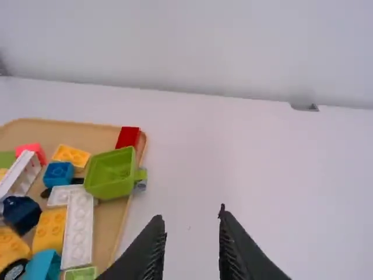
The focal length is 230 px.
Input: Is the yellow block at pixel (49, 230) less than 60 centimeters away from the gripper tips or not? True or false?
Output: True
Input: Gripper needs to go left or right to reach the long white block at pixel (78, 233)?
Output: Left
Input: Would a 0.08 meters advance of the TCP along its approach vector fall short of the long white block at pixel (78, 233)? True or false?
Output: True
